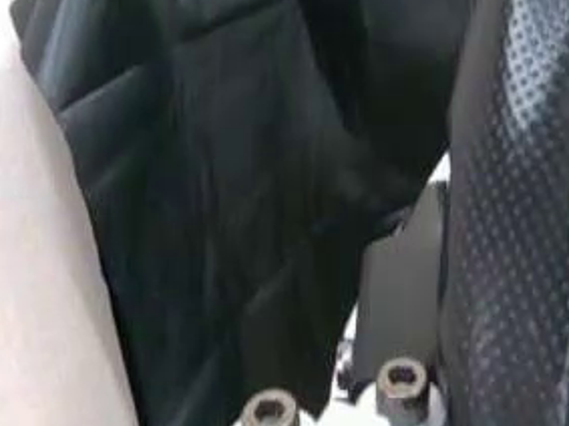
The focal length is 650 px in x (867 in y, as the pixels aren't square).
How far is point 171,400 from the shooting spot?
33.0 centimetres

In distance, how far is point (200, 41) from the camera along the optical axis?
36.5cm

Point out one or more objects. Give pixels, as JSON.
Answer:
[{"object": "garbage bag", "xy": [545, 141]}]

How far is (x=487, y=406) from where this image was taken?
8.3cm

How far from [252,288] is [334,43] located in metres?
0.124

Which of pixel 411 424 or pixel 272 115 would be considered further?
pixel 272 115

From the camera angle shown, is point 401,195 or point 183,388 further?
point 401,195

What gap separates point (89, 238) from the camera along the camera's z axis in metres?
0.373

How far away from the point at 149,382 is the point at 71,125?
9.5cm

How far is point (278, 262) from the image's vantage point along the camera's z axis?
40.4cm

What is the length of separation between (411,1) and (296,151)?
0.098 meters

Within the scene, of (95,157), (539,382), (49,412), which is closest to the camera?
(539,382)

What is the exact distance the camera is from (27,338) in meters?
0.359

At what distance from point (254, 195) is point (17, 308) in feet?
0.422

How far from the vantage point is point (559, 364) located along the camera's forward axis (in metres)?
0.079

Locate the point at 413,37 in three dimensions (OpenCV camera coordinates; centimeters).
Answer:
(8.0, -8.1, 39.3)

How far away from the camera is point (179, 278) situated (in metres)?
0.341

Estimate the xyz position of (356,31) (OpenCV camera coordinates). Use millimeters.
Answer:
(46, -84, 402)
